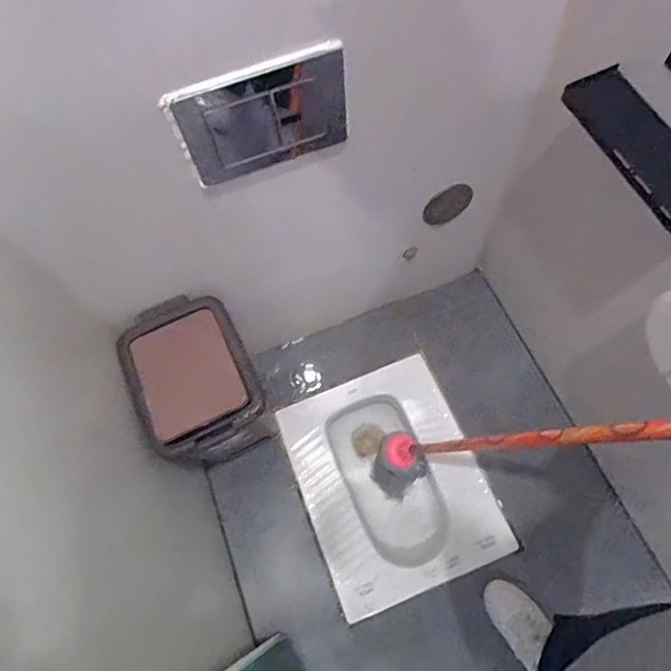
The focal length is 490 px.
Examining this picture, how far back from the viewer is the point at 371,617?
3.409ft

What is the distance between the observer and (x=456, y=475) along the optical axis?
115.5 centimetres

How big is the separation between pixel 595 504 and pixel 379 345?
0.597 meters

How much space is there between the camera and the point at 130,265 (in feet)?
3.384

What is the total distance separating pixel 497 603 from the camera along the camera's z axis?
100.2 centimetres

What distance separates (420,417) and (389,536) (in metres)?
0.290

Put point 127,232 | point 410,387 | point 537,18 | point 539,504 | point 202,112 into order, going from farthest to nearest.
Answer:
point 410,387 > point 539,504 > point 127,232 > point 537,18 > point 202,112

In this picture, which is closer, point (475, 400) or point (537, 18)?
point (537, 18)

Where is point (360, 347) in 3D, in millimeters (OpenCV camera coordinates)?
(65, 31, 1262)

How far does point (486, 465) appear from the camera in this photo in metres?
1.149

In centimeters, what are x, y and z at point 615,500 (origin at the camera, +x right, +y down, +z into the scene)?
(59.8, 35.1, 105.5)

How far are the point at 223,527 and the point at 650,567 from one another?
0.894 meters

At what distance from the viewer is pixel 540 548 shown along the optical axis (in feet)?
3.528

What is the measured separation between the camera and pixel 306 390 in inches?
49.01

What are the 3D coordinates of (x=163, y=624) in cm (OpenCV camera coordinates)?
(-28.5, 48.0, 82.2)

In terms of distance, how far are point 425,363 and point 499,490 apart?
34.4cm

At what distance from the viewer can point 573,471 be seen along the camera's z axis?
1105 mm

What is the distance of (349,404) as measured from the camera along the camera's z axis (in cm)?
123.0

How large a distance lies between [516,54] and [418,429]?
0.811 metres

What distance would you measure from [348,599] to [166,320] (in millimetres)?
696

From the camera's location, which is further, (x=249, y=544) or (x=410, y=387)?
(x=410, y=387)

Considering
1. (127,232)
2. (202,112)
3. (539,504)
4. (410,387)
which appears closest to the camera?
(202,112)

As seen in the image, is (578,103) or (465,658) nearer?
(578,103)
